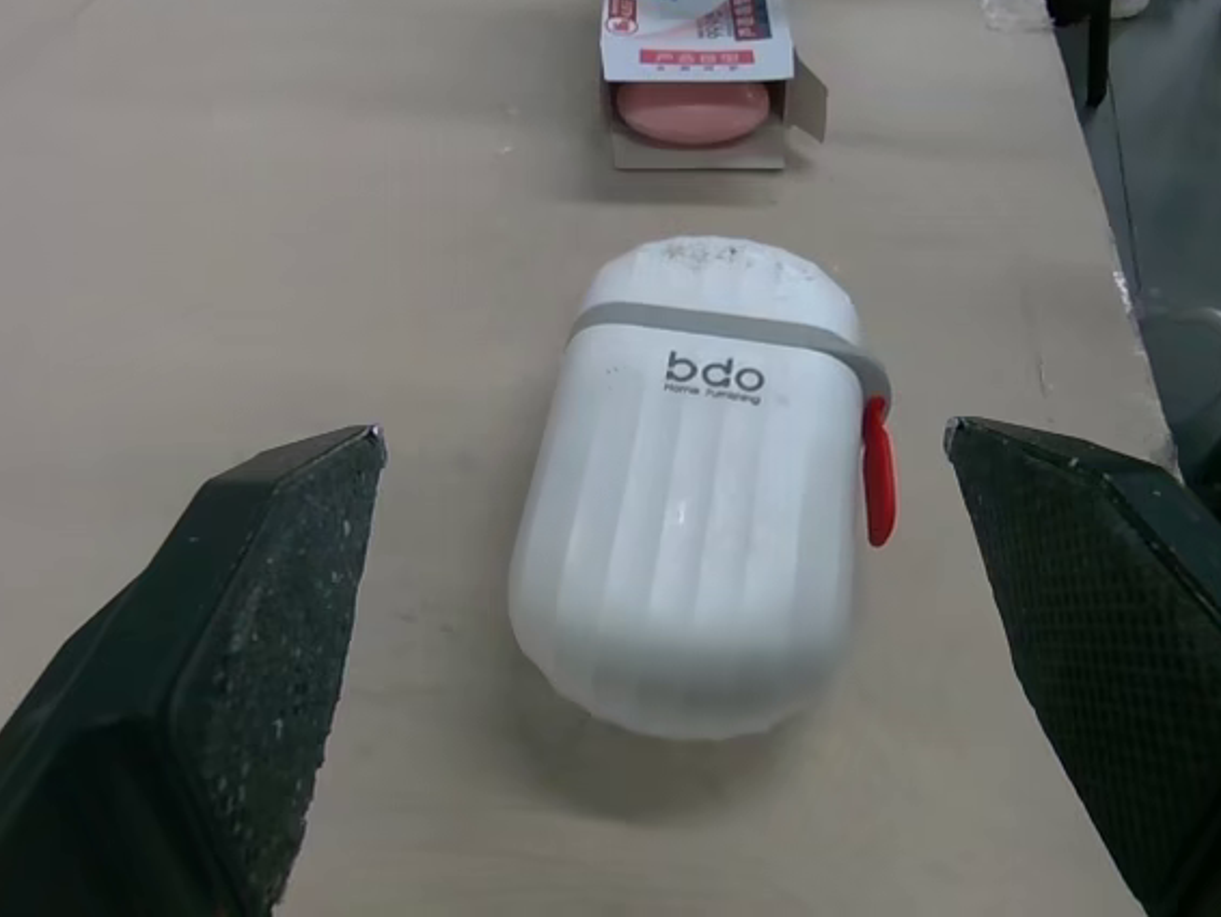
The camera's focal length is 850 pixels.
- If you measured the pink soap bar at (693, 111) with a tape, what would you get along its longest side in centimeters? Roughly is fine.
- About 5 centimetres
